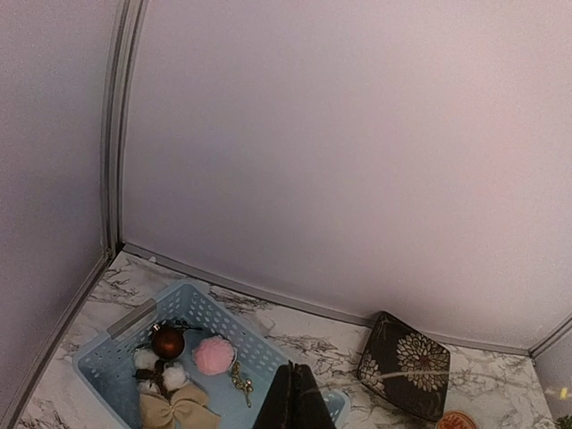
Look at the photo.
[request] Say how far the surface at x=179, y=375 is from the surface at x=444, y=226.
[reply] 18.6 inches.
[request] Estimate how far the surface at x=76, y=297 lies from the surface at x=543, y=265 in the physical scene.
[reply] 36.6 inches.
[request] What is the distance between the camera and the surface at x=152, y=193?
[reply] 18.8 inches.
[request] Estimate depth: the surface at x=231, y=399.
[reply] 14.6 inches.
[request] Please tell me the depth of the surface at x=179, y=375 as seen from the camera.
[reply] 13.7 inches.
